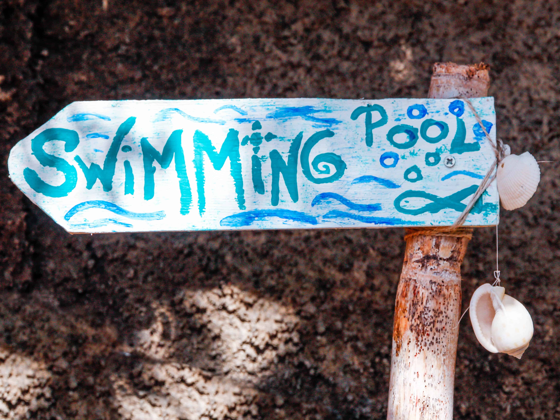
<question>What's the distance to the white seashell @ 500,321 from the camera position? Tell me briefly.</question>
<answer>39.1 cm from the camera.</answer>
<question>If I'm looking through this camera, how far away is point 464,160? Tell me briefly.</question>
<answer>About 41.1 cm from the camera.</answer>
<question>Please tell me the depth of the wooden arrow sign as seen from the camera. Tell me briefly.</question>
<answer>41.2 cm or so.</answer>
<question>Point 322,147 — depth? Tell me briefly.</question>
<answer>Estimated at 41.4 cm.</answer>
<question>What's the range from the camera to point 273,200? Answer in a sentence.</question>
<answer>The camera is 40.9 cm from point 273,200.</answer>
